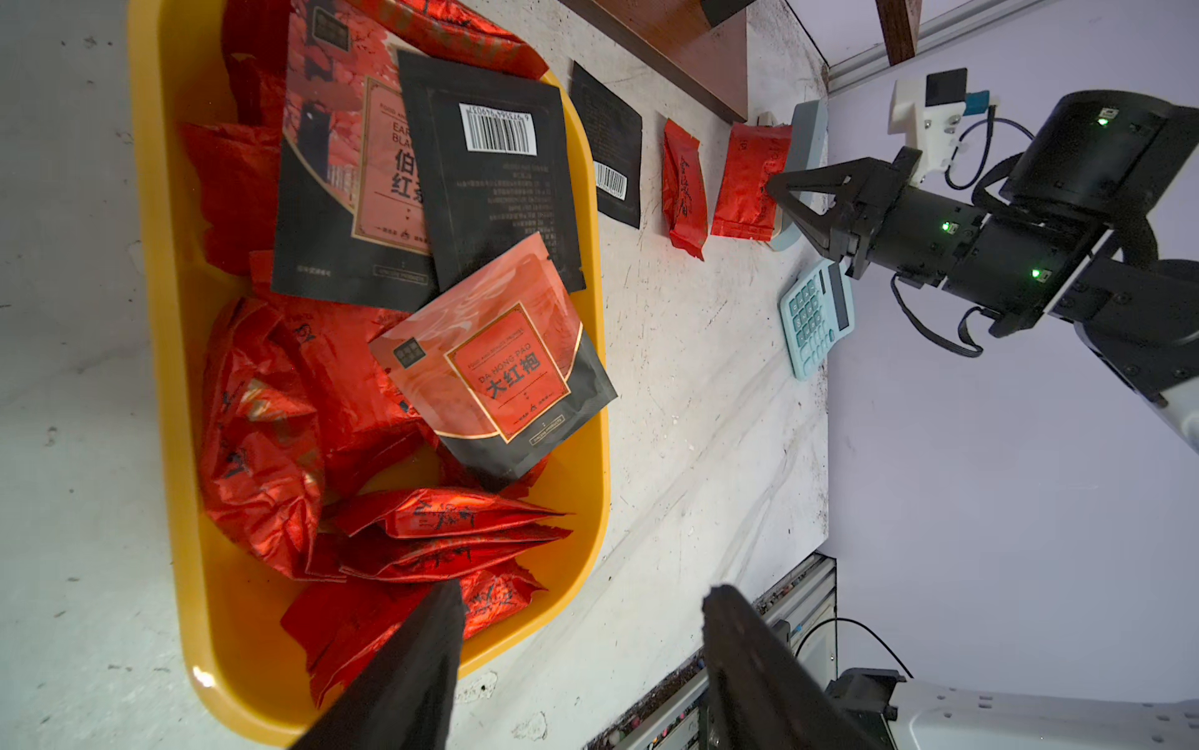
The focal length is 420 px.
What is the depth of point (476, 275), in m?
0.171
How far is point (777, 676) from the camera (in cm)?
6.8
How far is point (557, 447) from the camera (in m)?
0.235
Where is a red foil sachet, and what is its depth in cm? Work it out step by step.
Position in the image: (684, 199)
Endpoints: (680, 127), (686, 250)
Span in pixels = √((686 − 680)² + (250 − 127)²) = 123 px
Actual span ≈ 10.0 cm
Distance = focal length × actual span ÷ span in pixels = 420 × 10.0 ÷ 123 = 34.1 cm
